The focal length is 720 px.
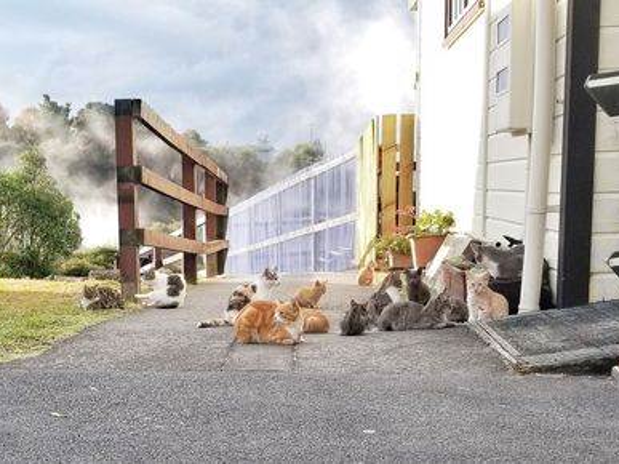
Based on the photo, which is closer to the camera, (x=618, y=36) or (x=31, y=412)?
(x=31, y=412)

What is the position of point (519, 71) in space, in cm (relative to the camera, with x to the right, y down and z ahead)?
(103, -80, 374)

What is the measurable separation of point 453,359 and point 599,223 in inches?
41.8

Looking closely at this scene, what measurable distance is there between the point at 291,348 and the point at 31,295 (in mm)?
2533

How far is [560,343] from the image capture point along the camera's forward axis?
263 cm

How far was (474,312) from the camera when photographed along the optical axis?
335cm

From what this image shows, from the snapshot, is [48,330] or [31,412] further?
[48,330]

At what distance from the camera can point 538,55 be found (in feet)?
11.2

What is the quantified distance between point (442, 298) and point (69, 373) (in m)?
1.81

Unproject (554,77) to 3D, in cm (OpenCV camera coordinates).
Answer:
(110, -70, 344)

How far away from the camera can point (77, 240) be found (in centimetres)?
1015

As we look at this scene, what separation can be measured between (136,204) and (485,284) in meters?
2.16

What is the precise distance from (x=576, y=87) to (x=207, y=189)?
492 centimetres

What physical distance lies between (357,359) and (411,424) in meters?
0.86

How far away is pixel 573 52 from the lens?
3163mm

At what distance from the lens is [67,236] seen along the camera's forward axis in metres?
9.96

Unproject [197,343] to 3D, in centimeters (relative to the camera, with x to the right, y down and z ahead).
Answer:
(-46, 46, 291)

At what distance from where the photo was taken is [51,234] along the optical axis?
9692 mm

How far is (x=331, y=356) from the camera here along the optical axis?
107 inches

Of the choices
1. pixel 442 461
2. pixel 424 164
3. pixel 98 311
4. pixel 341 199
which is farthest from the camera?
pixel 341 199

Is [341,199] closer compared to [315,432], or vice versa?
[315,432]

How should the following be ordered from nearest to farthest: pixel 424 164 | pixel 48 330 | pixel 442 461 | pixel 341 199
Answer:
pixel 442 461 < pixel 48 330 < pixel 424 164 < pixel 341 199

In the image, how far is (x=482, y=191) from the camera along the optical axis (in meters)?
4.94
